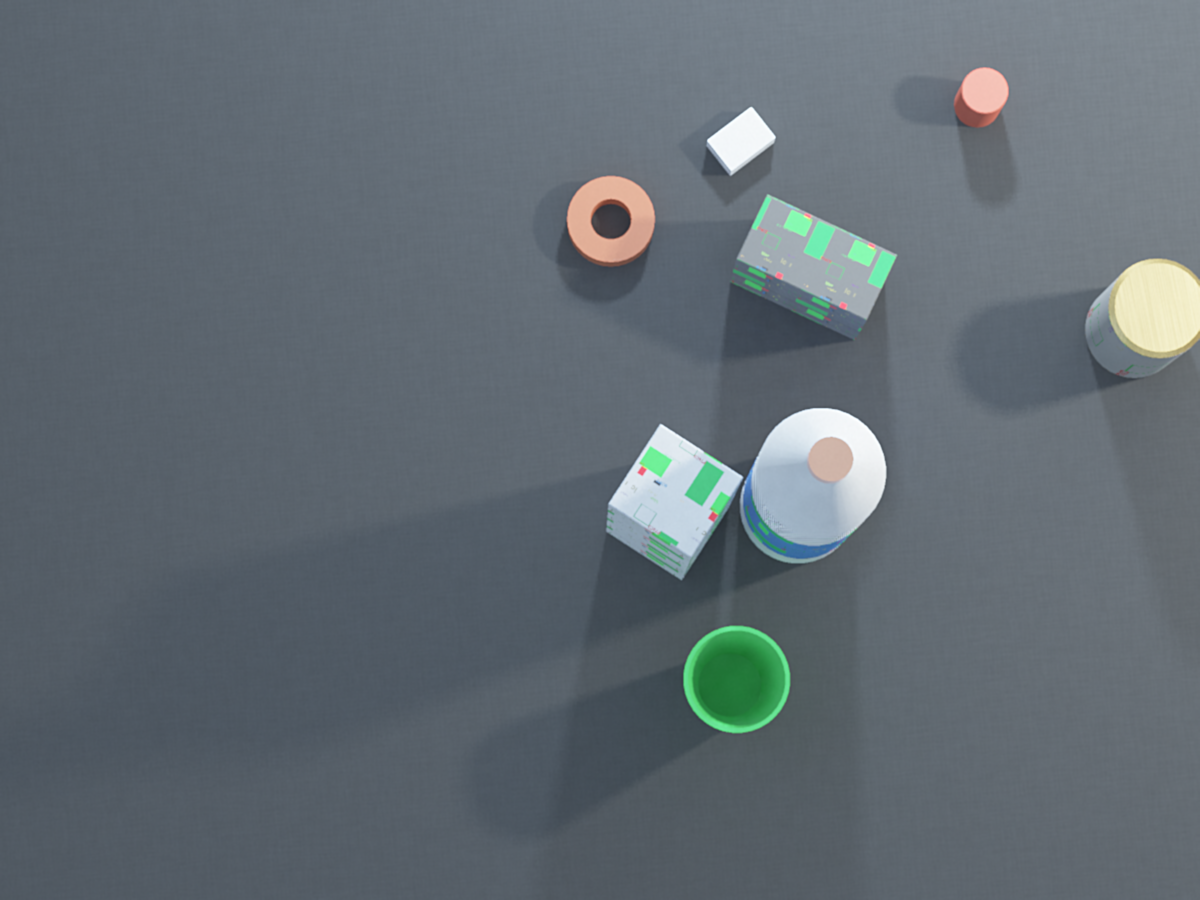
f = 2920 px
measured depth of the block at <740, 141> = 2.26 m
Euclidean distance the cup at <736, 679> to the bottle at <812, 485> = 0.30 m
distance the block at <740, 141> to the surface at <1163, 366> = 0.37 m
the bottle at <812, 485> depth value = 1.96 m
